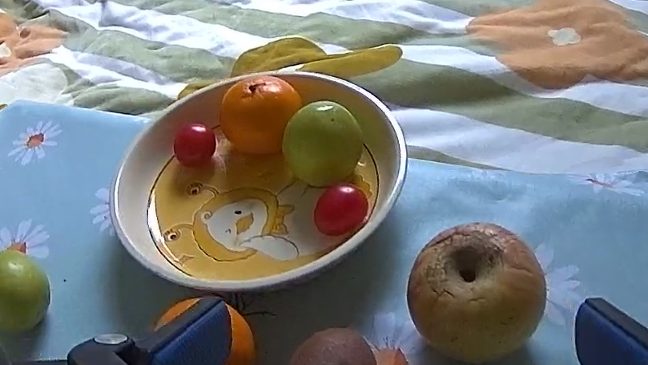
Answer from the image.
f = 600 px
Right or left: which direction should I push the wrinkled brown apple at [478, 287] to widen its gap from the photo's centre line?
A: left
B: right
B
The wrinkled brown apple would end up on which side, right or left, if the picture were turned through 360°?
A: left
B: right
B
